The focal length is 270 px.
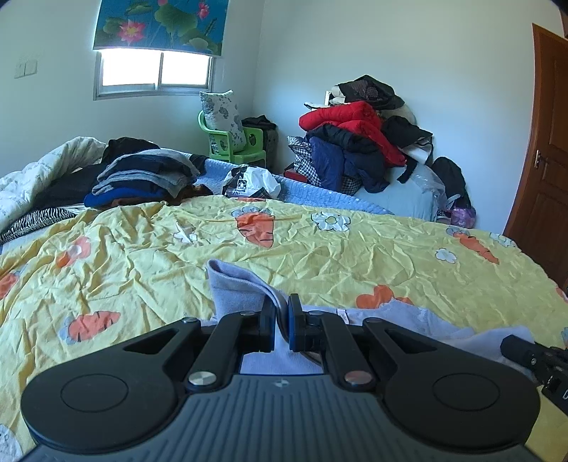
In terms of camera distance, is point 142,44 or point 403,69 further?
point 403,69

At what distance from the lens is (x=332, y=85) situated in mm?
2049

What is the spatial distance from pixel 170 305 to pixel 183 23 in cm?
235.9

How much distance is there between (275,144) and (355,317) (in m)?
2.40

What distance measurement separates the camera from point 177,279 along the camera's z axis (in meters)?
0.39

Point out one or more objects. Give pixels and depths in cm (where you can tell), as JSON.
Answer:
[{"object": "green chair", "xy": [254, 157], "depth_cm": 206.5}, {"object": "plastic bag", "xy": [252, 181], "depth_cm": 80.3}, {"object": "brown door", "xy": [547, 149]}, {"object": "yellow carrot-print bedspread", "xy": [320, 256], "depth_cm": 48.4}, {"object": "small light blue-grey garment", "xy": [234, 291]}]

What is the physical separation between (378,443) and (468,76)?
2.29 meters

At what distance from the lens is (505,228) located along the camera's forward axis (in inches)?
60.60

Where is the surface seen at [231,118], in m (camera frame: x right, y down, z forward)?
(-0.410, -0.976, 2.028)

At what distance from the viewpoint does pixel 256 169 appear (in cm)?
81.9

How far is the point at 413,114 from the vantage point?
1.71m

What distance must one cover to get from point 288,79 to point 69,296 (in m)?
2.59

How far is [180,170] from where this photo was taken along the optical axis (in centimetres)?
67.0

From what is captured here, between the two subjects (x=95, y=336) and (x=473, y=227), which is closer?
(x=95, y=336)

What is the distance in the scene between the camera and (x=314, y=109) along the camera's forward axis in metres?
1.80

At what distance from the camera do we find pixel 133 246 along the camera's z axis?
437 millimetres

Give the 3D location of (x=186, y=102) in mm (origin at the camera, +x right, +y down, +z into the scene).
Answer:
(-814, -1151, 1992)

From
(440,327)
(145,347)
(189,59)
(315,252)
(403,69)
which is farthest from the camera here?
(189,59)
